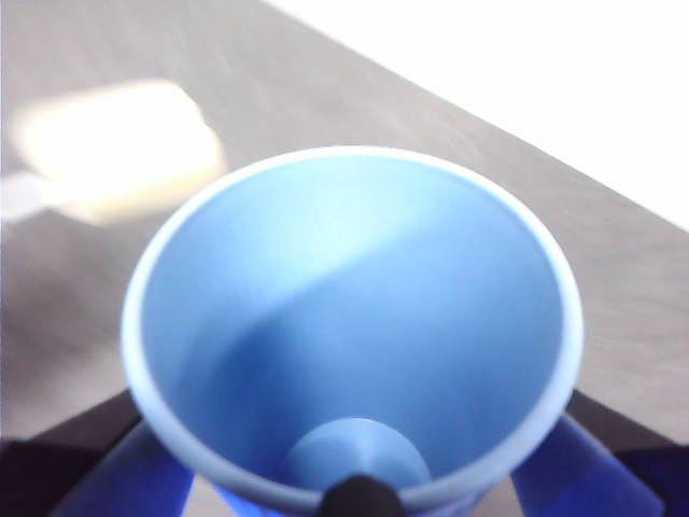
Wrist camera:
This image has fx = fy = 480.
- Not the length, the width: how wide is the blue cup? Use centimeters. Round it. Tell me briefly.
- I'd estimate 7 cm.
